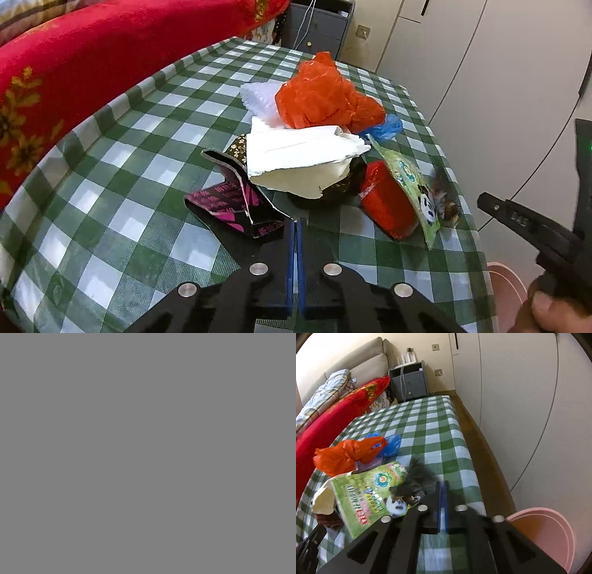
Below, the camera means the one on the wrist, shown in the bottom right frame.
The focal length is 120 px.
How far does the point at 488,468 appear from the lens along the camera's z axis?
22.57 inches

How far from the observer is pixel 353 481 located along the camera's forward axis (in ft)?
0.43

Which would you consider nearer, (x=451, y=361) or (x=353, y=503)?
(x=353, y=503)

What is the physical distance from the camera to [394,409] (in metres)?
0.45

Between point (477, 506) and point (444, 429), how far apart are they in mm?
191

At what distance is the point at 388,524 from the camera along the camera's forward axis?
0.06 m

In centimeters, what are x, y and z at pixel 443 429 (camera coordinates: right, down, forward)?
(-0.2, -5.8, 28.3)

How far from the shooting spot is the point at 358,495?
0.12 meters

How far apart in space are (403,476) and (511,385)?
1.280ft

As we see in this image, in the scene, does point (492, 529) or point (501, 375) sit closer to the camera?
point (492, 529)

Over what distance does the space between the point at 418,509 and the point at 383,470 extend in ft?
0.39

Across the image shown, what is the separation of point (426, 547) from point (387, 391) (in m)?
1.10

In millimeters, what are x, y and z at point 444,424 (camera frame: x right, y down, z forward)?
(1, -74, 297)

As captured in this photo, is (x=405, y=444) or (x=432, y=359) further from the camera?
(x=432, y=359)

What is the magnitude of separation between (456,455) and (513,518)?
0.502 ft

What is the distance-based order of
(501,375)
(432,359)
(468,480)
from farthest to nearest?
(432,359), (501,375), (468,480)

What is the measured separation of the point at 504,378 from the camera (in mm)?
309

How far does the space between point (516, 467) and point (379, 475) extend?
0.40m

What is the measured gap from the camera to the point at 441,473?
0.633 feet

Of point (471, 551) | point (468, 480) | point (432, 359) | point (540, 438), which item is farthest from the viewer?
point (432, 359)

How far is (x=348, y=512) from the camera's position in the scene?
9.4cm

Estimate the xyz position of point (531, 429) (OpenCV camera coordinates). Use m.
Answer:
(0.235, -0.066, 0.251)

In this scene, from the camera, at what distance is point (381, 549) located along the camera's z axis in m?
0.04
